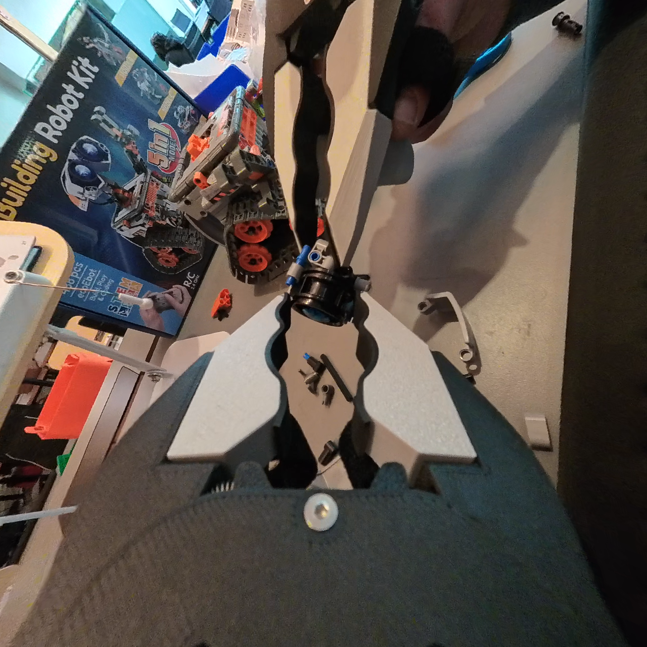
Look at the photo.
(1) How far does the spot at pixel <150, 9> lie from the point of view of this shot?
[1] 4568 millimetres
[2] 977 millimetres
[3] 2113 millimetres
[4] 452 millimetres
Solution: [1]
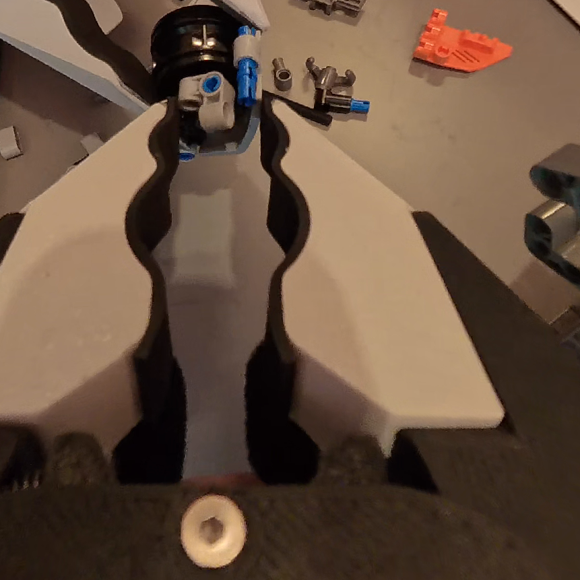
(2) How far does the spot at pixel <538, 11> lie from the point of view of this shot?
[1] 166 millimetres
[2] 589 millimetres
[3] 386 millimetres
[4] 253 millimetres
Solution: [4]
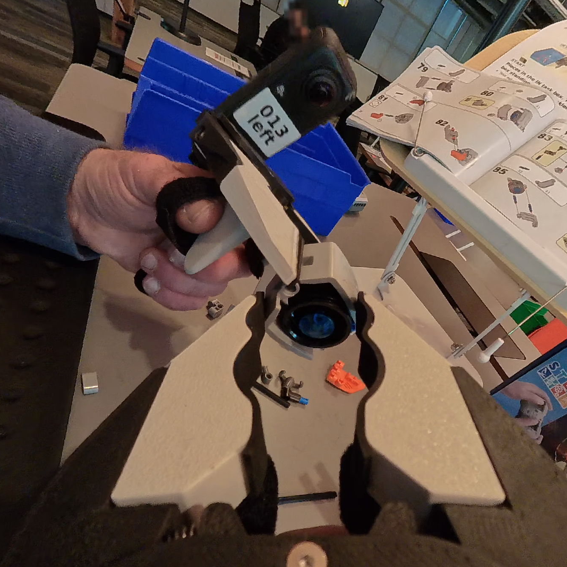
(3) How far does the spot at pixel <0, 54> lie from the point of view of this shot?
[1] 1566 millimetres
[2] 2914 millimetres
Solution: [2]
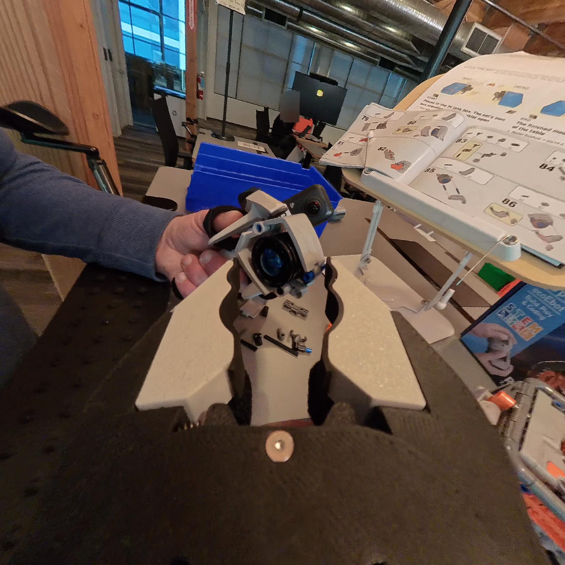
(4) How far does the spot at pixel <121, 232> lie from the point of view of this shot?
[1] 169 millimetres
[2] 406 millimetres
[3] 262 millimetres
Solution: [3]
